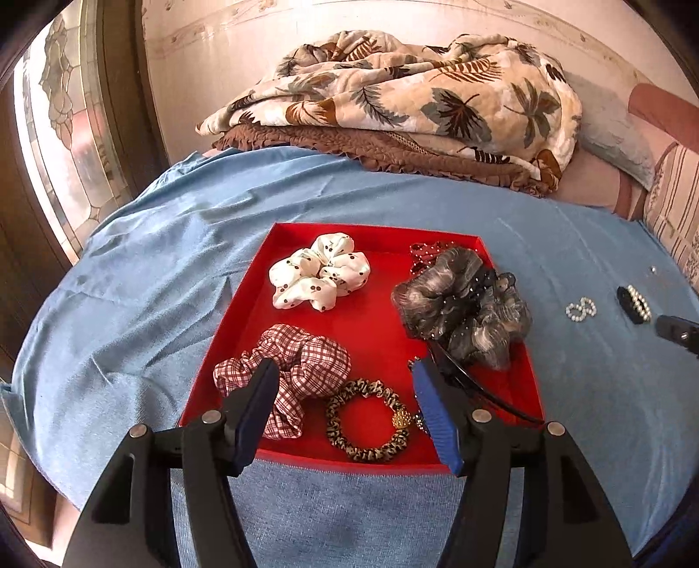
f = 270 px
3D distance between the spot at pixel (x=396, y=252) and the spot at pixel (x=448, y=290): 4.6 inches
Euclidean the spot at pixel (x=487, y=337)–the spot at pixel (x=463, y=127): 17.4 inches
nearer of the spot at pixel (x=441, y=440) and the spot at pixel (x=463, y=127): the spot at pixel (x=441, y=440)
camera depth of the spot at pixel (x=487, y=337): 6.1 inches
depth at the spot at pixel (x=331, y=282): 9.0 inches
the spot at pixel (x=396, y=252) distance from viewpoint: 11.9 inches
3D distance between the spot at pixel (x=441, y=440) and the spot at pixel (x=331, y=282): 6.7 inches
the spot at pixel (x=555, y=410) observed depth: 6.4 inches
